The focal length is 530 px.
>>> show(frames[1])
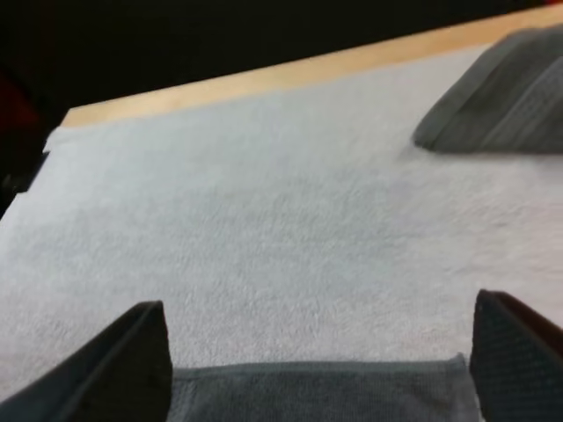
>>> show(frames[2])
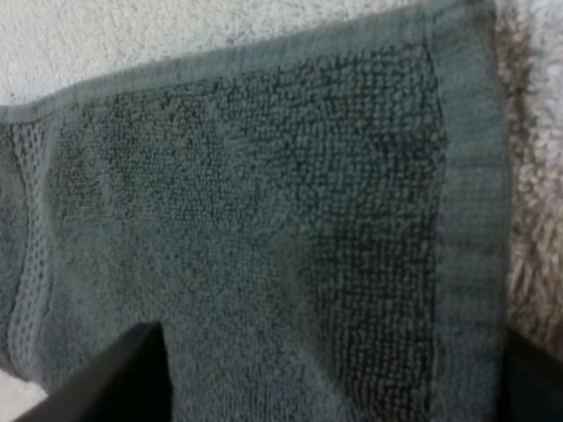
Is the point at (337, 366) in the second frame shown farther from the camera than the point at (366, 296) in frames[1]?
no
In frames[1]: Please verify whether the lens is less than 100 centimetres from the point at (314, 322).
yes
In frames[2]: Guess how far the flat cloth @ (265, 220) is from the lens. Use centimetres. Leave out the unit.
13.6
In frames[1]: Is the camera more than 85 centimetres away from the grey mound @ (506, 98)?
no
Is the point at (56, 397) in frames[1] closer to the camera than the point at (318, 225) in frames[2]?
yes
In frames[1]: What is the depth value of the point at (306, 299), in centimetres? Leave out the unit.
42.8
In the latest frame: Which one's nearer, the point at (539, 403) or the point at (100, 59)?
point at (539, 403)
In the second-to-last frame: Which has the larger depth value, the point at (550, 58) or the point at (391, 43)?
point at (391, 43)
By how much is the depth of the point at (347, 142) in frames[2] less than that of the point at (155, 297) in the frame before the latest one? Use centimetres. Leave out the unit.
38.9
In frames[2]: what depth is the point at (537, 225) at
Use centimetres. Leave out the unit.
10.3
